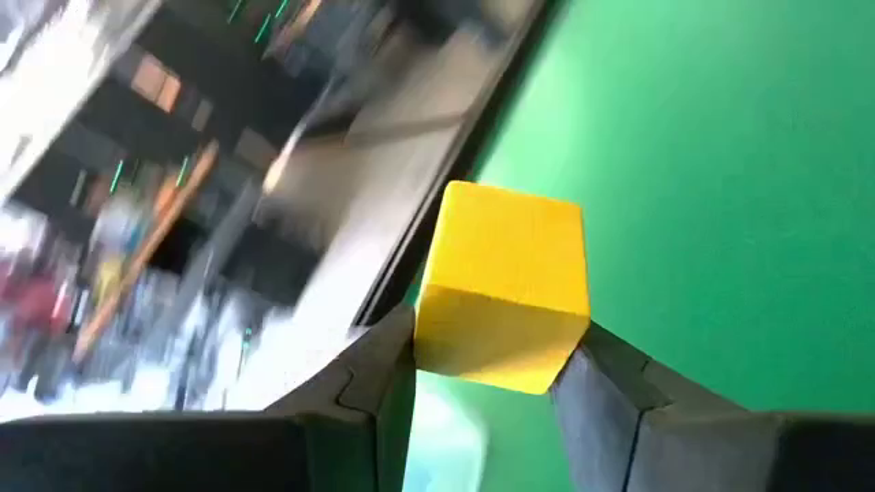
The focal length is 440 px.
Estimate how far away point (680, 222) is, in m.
0.209
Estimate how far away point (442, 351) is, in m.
0.088
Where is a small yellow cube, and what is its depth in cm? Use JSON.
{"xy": [502, 313], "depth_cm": 7.7}
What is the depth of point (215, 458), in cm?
3.5
